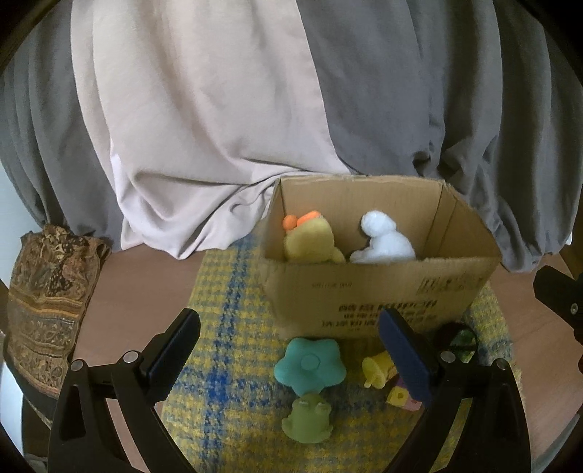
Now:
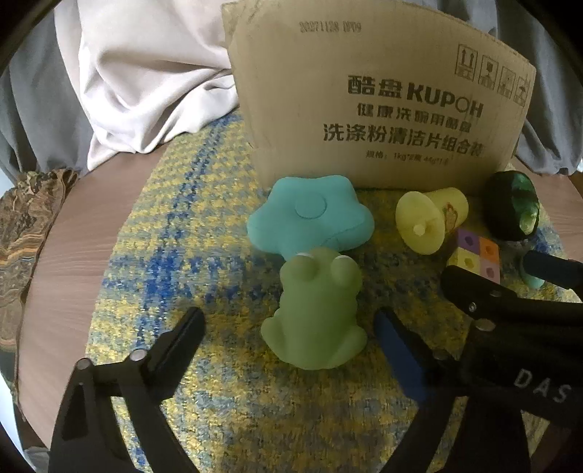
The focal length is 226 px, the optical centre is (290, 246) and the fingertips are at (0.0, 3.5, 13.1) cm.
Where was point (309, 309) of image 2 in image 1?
[304, 422]
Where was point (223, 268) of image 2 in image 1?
[259, 388]
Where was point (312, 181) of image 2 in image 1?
[312, 344]
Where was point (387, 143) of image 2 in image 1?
[362, 325]
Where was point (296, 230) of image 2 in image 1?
[301, 376]
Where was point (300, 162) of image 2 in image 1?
[306, 332]
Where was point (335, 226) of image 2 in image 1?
[323, 377]
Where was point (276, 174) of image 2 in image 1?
[290, 336]
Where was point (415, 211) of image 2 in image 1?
[371, 369]
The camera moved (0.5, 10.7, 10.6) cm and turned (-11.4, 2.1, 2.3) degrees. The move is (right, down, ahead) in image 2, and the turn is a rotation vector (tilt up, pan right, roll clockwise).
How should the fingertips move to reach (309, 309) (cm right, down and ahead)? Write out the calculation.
In image 1: (304, 422)
Lens distortion: too large to triangulate
Estimated depth ≈ 9.4 cm
Right of the camera = (x - centre x) · depth / focal length = (309 - 290) · 9.4 / 226 = 0.8 cm
Down from the camera = (y - centre y) · depth / focal length = (309 - 246) · 9.4 / 226 = 2.6 cm
Offset = (right, down, depth) - fingertips = (0.8, 2.6, 9.4) - (0.0, 3.5, 13.1) = (0.8, -0.9, -3.7) cm
Would the fingertips close on that exact spot? maybe
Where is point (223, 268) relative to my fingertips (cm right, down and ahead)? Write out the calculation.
In image 1: (259, 388)
Lens distortion: too large to triangulate
Estimated depth ≈ 14.7 cm
Right of the camera ≈ -4.5 cm
Down from the camera ≈ 1.5 cm
Offset = (right, down, depth) - fingertips = (-4.5, 1.5, 14.7) - (0.0, 3.5, 13.1) = (-4.5, -2.0, 1.6) cm
Would the fingertips close on that exact spot? no
